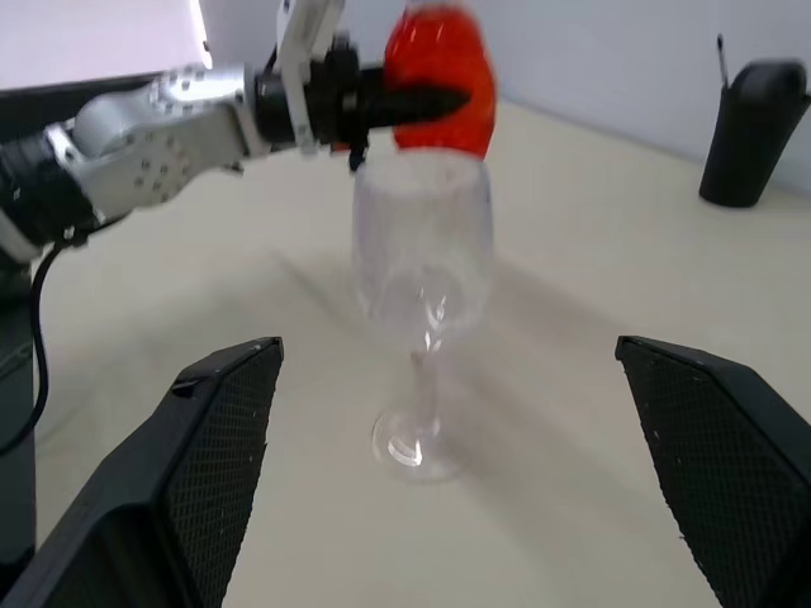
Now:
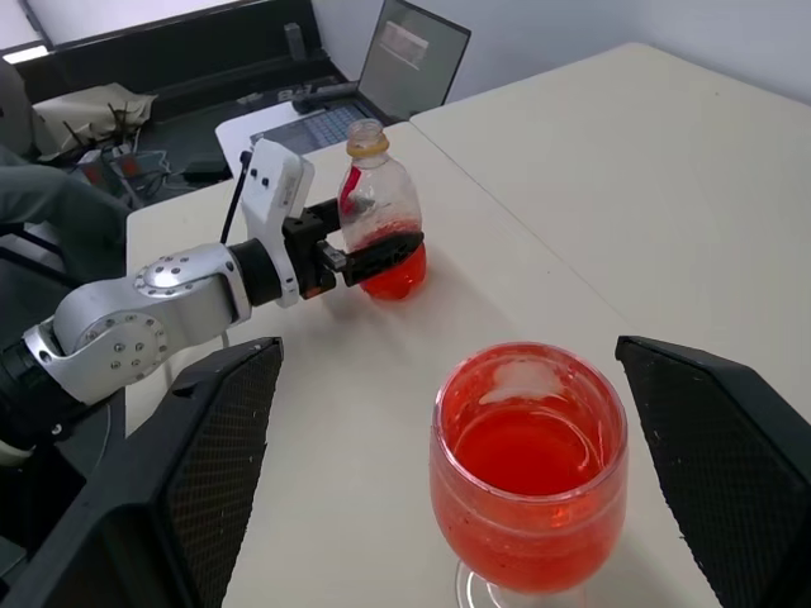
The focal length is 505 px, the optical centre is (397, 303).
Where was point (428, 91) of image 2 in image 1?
hidden
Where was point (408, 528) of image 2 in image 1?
[336, 412]
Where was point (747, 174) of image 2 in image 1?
[594, 174]
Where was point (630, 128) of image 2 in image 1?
[504, 147]
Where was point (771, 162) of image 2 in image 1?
[610, 167]
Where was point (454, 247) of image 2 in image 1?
hidden
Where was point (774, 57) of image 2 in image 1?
[605, 102]
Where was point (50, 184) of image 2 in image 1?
out of view
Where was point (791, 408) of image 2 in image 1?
on the gripper
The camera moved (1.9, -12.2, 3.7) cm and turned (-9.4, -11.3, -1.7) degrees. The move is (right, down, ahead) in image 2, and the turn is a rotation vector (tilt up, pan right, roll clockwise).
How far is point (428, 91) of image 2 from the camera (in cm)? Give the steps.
In image 1: hidden, so can't triangulate
Depth ≈ 89.2 cm
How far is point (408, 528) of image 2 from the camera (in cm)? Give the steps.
In image 1: (336, 412)
Lens distortion: small
Corrected for the turn = (336, 412) rotated by (9.4, 11.3, 1.7) degrees = (434, 327)
Shift in y = 327 - 528 = -201 px
Pixels from centre = 327 - 303 = 24 px
Depth = (focal length · move down - pixels from centre · move ahead) / shift = (505 · (-12.2) - 24 · 3.7) / (-201) = (-6161 - 88.8) / (-201) = -6249.8 / (-201) = 31.1 cm
